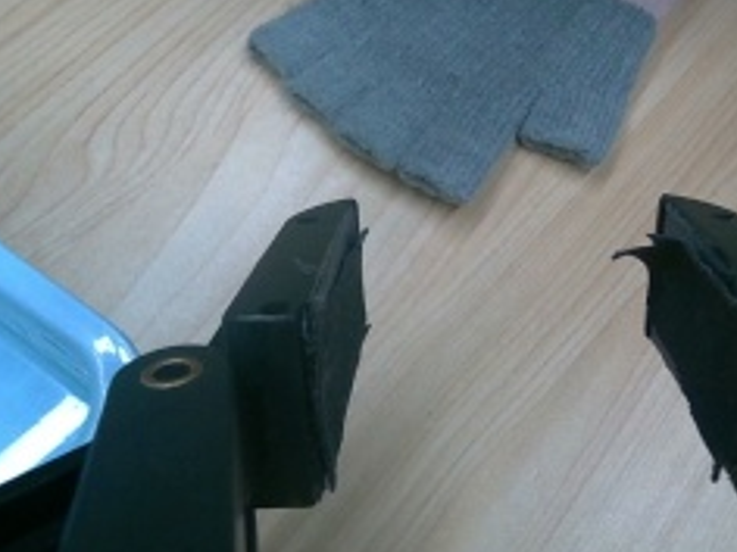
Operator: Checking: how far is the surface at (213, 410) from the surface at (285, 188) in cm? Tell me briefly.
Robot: roughly 14.1 cm
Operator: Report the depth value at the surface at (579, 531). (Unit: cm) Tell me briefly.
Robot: Looks like 16.8 cm.
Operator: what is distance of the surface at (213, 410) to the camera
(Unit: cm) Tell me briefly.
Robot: Roughly 7.2 cm.
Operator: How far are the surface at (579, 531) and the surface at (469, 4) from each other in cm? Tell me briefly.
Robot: Roughly 17.0 cm.
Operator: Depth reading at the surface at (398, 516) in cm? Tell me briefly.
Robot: Somewhere near 16.9 cm.
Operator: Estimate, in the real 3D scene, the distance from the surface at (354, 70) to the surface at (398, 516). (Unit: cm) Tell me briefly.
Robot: The distance is about 13.4 cm.
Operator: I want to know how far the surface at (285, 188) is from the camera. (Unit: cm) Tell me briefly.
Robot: The surface at (285, 188) sits about 20.7 cm away.
